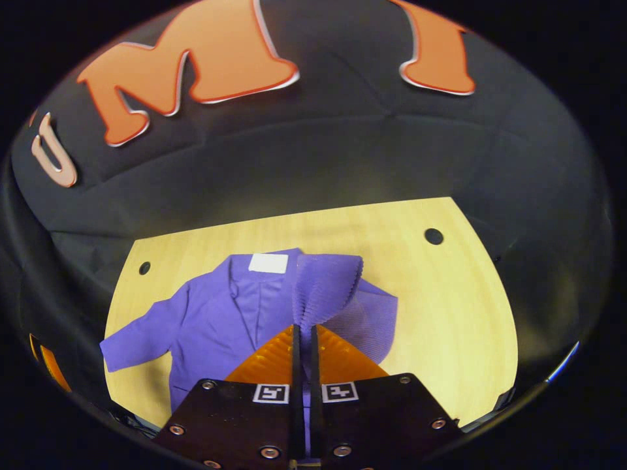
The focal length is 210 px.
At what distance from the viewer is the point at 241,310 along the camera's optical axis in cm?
38.4

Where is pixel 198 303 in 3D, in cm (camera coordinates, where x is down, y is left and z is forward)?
(17.1, 25.2, 39.4)

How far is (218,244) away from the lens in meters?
0.526

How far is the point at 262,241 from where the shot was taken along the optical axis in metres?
0.517

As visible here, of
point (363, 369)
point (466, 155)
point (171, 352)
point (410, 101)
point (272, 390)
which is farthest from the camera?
point (466, 155)

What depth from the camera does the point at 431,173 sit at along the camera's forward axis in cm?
43.2

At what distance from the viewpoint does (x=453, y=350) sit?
274 millimetres

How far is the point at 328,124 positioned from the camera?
298 millimetres

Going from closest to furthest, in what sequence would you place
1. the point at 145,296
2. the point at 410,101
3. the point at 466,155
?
the point at 410,101 → the point at 466,155 → the point at 145,296

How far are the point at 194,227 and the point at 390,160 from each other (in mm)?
556

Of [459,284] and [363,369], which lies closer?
[363,369]

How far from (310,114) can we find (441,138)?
0.264 meters

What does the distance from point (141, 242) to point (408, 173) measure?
869 millimetres

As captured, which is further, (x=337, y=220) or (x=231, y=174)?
(x=337, y=220)

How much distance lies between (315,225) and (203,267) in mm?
313

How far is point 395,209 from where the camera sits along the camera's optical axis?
21.38 inches

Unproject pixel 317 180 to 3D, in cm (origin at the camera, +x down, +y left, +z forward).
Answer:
(-13.2, -1.0, 43.6)

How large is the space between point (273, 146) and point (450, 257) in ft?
1.526

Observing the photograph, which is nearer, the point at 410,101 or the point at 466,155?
the point at 410,101

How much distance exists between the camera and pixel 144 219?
46.4cm

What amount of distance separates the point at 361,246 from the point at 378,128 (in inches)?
11.44

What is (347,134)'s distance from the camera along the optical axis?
0.321 meters

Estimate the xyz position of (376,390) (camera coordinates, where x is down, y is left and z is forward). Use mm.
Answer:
(69, -27, 58)
